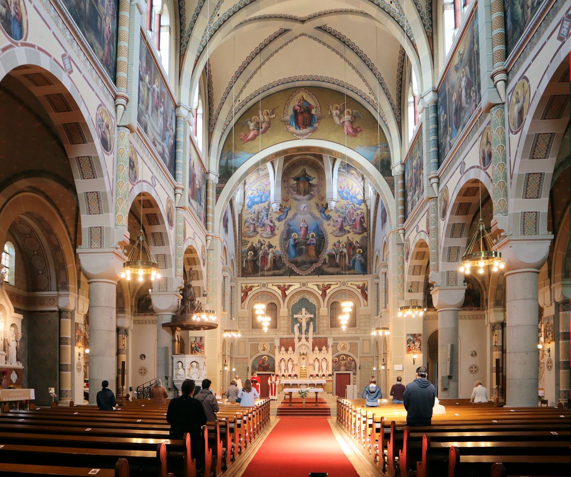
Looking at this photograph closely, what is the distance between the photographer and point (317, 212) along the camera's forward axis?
4147cm

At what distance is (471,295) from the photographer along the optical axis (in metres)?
30.7

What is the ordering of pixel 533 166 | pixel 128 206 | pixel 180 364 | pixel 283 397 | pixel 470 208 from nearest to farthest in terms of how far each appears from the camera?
1. pixel 533 166
2. pixel 128 206
3. pixel 470 208
4. pixel 180 364
5. pixel 283 397

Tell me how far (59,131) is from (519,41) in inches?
358

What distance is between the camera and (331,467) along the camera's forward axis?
11586 millimetres

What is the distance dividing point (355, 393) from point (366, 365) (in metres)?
6.53

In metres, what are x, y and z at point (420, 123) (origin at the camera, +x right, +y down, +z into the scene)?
(4.73, -4.01, 21.91)

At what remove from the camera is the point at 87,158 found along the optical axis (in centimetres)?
1278

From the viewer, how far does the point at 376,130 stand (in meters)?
29.2

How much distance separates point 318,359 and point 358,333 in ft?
14.8

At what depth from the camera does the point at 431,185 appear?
19906 mm

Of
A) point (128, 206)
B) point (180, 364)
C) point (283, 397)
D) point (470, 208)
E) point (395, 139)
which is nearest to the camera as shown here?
point (128, 206)

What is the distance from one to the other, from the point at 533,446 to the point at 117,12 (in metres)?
12.6

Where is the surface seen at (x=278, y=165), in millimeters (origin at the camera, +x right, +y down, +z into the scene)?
(-466, -4721, 40750)

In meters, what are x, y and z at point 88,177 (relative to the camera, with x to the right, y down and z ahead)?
(-4.10, -1.28, 13.05)

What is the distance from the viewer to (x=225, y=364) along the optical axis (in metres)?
34.7

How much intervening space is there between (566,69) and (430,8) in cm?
1136

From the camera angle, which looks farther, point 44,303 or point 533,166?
point 44,303

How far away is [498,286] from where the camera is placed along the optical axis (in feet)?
90.7

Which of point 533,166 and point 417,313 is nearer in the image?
point 533,166

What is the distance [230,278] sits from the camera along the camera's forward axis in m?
38.8

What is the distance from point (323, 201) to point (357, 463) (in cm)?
3012

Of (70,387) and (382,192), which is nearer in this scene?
(70,387)
